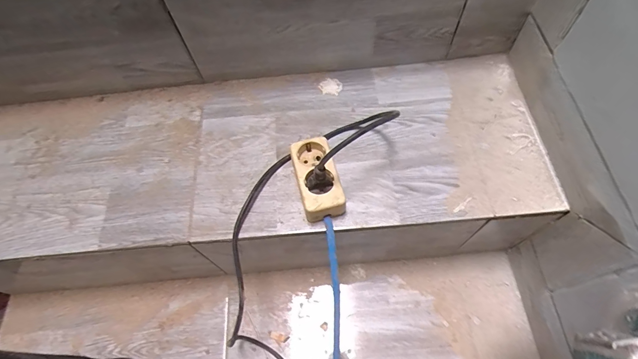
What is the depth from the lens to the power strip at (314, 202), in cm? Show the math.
Opposite edges: (311, 138), (333, 216)
Physical size across the line of sight ≈ 10.9 cm
Apparent size = sqrt((333 - 311)^2 + (216 - 138)^2) = 81 px
Focal length ≈ 340 px
Depth = focal length * physical size / apparent size = 340 * 10.9 / 81 = 45.8 cm
